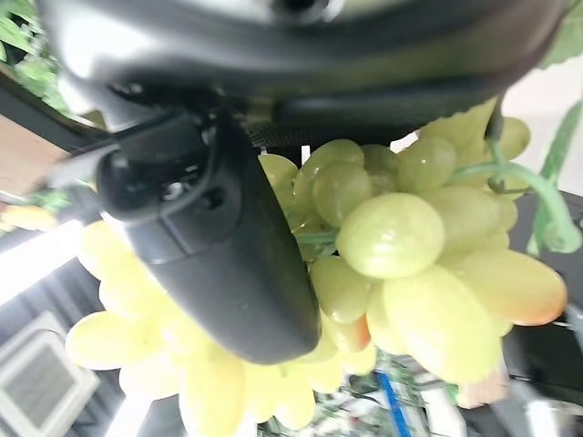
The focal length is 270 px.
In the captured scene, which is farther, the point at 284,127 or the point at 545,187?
the point at 545,187

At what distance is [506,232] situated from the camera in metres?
0.106

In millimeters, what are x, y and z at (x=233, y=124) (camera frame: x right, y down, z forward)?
(-13, -23, 62)

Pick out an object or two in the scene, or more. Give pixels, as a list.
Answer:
- green grapes (401, 254)

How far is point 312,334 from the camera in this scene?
8.8 centimetres

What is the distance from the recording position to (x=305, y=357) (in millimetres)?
103

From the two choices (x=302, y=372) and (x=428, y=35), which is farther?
(x=302, y=372)

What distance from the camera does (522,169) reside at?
10.1cm

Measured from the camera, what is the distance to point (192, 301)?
0.218 feet

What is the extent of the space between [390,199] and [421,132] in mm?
38

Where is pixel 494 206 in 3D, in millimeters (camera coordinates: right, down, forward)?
(71, -7, 94)

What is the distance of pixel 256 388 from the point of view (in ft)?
0.336

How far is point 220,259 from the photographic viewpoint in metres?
0.058

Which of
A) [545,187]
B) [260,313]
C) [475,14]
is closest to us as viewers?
[475,14]

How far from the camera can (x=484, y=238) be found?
9.2cm

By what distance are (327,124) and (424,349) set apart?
0.068 m

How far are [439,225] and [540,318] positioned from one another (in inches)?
1.76

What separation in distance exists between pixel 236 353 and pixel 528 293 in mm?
92
